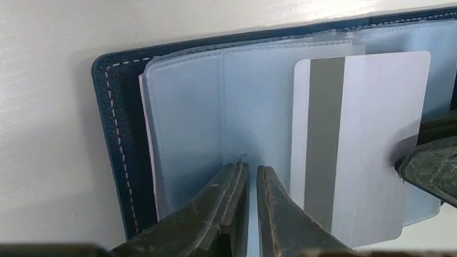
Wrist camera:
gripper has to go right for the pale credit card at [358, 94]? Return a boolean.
True

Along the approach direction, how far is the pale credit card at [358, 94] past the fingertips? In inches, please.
Estimated 1.1 in.

